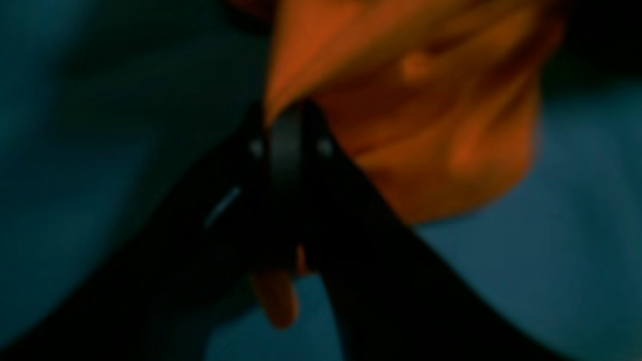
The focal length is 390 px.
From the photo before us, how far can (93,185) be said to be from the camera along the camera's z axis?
138 millimetres

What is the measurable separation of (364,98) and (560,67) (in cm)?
7.6

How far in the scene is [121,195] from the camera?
0.139 meters

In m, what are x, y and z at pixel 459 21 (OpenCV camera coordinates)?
(0.048, -0.056, 0.138)

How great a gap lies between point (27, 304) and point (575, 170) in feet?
0.691

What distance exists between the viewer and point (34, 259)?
0.451 feet

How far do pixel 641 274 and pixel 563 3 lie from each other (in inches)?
4.07

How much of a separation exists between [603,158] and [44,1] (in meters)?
0.216

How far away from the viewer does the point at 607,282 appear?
15.4 cm

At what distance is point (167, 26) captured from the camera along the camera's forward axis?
13.7cm

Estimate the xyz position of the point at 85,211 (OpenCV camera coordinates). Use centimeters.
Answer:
(-8.8, 1.2, 13.8)

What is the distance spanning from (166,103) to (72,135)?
0.124ft

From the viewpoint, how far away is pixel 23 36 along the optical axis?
0.133m

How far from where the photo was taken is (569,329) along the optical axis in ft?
0.506

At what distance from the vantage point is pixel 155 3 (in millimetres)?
136

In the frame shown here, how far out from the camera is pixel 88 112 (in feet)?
0.447

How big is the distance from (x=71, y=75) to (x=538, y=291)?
0.628ft

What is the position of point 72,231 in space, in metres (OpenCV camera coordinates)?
(-0.094, 0.019, 0.138)
